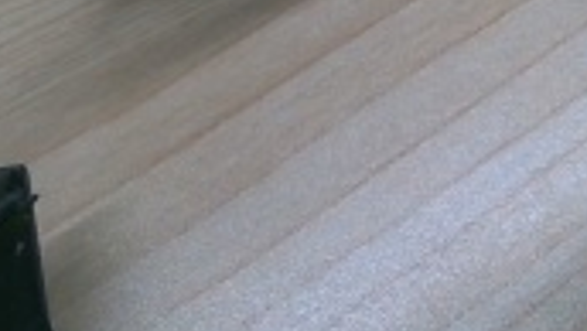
At what distance from the camera does the spot at pixel x=22, y=155 appear? No need to be exact. Spell it out.
Eleven centimetres.
Tell me how far into the scene the spot at pixel x=127, y=134 sits, measured from the camera. No need to be exact. Spell it out.
Eleven centimetres.
Is distance camera to the spot at pixel x=459, y=80 smaller than 20 centimetres? Reply YES or NO.
YES.
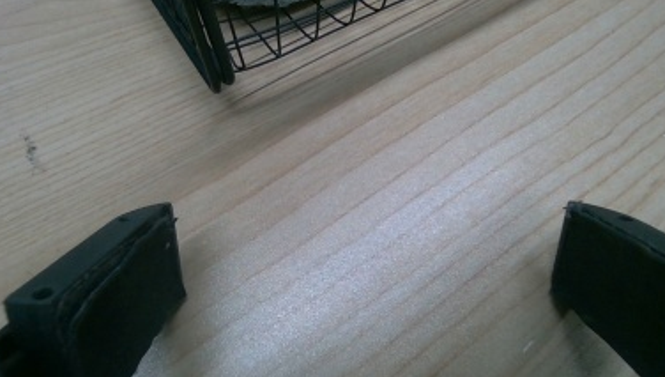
At what distance from the camera does the spot at pixel x=57, y=98 appear? No need to be exact. Spell it out.
Thirteen centimetres.
Tell me how far into the scene the spot at pixel x=450, y=324 sits, measured from the camera. No need to be exact. Spell it out.
Nine centimetres.
Is distance camera to the spot at pixel x=246, y=223 smaller than 8 centimetres? Reply YES or NO.
NO.
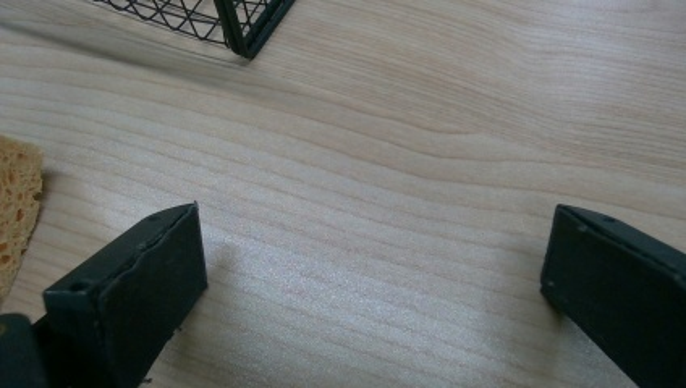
At what distance from the camera does the spot at pixel x=46, y=131 appear? No need to be exact. Spell it out.
Twelve centimetres.
Tell me how far into the scene the spot at pixel x=402, y=147 sits, measured from the camera. No need to be exact. Spell it out.
Twelve centimetres.
Is distance camera to the spot at pixel x=151, y=261 smaller than 8.9 centimetres? Reply YES or NO.
YES.
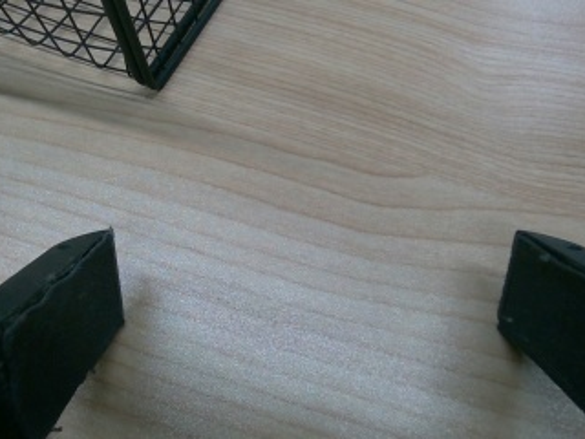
At what distance from the camera does the spot at pixel x=554, y=79 appear? No need to be exact. Spell it out.
Thirteen centimetres.
Tell me how far into the scene the spot at pixel x=348, y=156 sits, measured from the camera. No need to be exact. Spell it out.
Twelve centimetres.
Is distance camera to the spot at pixel x=284, y=262 smaller than 5 centimetres? Reply YES or NO.
NO.
